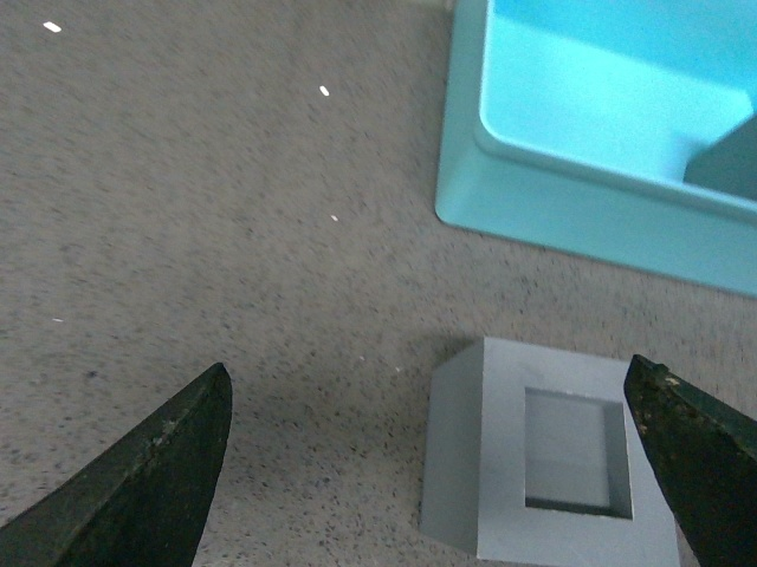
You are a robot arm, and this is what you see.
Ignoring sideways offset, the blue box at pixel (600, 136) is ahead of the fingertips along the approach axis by 32 cm.
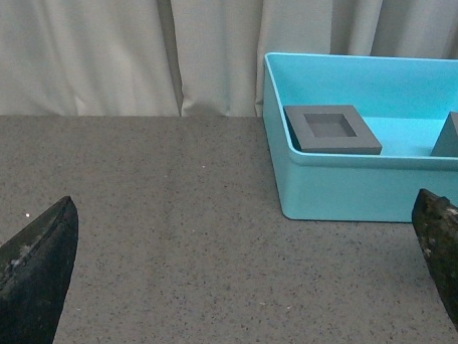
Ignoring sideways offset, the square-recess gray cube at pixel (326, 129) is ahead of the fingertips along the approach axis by 33 cm.
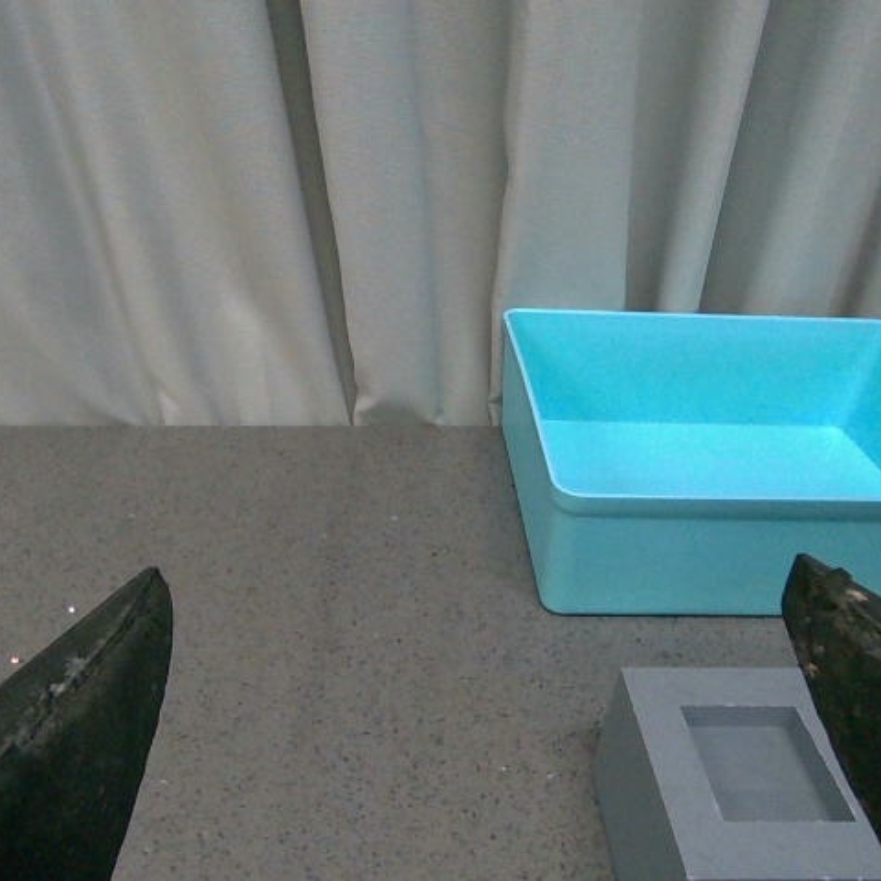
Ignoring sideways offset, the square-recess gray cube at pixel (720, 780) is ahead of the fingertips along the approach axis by 11 cm.
